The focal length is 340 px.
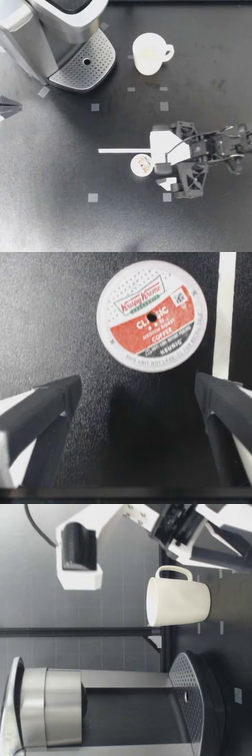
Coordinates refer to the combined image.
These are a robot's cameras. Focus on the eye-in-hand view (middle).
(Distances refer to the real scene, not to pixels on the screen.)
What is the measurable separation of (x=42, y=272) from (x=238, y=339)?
118 millimetres

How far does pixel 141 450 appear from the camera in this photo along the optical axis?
0.620 ft

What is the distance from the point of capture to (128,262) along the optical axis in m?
0.190

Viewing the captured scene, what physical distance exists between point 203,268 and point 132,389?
7.8 cm

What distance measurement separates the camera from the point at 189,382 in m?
0.187

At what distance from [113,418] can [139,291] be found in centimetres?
7.4

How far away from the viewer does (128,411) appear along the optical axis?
190 mm

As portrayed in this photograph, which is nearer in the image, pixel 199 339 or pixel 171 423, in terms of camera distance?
pixel 199 339

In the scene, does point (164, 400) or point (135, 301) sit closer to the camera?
point (135, 301)

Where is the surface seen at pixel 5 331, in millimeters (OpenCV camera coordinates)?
(-70, -27, 195)

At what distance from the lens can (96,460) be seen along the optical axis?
0.625ft

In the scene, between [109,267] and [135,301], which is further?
[109,267]

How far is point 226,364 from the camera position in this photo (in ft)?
0.611

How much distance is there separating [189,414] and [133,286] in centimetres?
7.8

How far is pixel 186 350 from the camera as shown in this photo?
0.152 meters

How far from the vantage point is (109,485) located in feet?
0.622

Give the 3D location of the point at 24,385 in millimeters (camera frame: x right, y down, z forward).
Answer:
(-58, 4, 194)

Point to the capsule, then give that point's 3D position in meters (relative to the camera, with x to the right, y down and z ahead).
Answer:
(151, 314), at (0.012, -0.029, 0.154)
